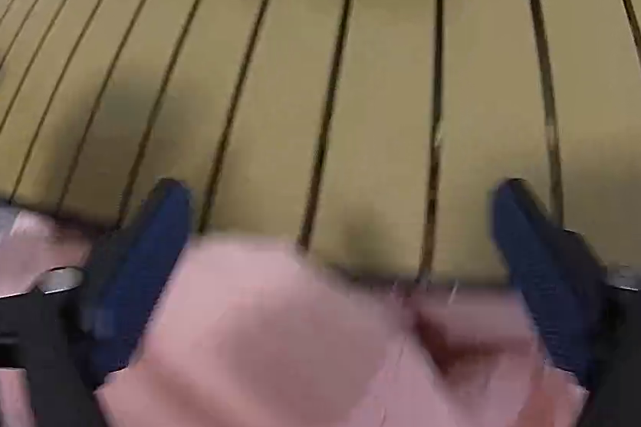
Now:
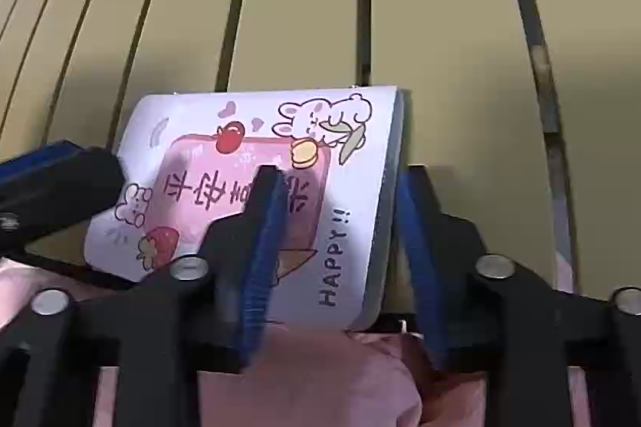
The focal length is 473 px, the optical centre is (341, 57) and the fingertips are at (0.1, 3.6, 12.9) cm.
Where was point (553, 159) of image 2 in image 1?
[554, 200]
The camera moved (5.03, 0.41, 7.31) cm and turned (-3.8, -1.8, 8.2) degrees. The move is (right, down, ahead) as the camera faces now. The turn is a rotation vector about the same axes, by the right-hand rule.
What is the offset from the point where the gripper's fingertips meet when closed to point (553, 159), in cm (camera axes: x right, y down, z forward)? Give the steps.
Match in image 1: (554, 200)
Lens distortion: too large to triangulate
Depth: about 12.5 cm
Right of the camera: about 6.1 cm
Down from the camera: about 2.9 cm
From the fingertips = (right, down, depth) - fingertips = (6.1, 2.9, 12.5) - (0.1, 3.6, 12.9) = (6.0, -0.7, -0.4) cm
Between the fingers? no
